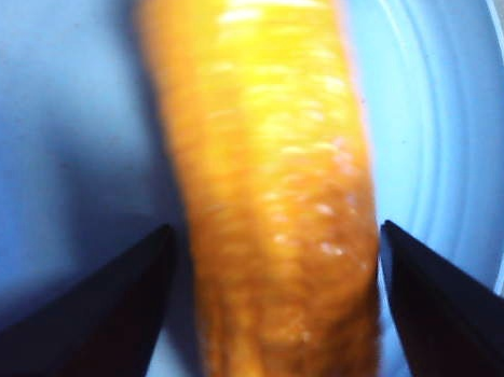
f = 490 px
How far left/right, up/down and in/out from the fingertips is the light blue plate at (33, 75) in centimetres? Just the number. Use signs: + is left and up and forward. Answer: (6.8, 3.5, 2.5)
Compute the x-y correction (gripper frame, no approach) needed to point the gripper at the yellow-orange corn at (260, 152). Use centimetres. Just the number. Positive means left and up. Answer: (0.5, 2.6)
